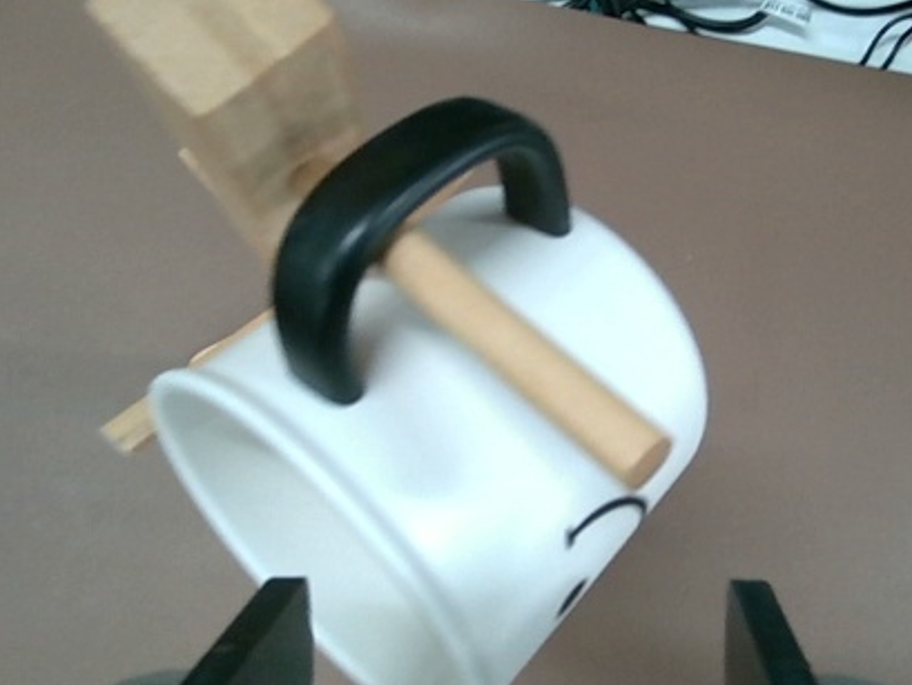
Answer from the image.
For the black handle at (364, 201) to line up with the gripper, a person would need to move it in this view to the right.
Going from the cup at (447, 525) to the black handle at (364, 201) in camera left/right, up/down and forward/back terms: 1 centimetre to the left, 5 centimetres up and 1 centimetre back.
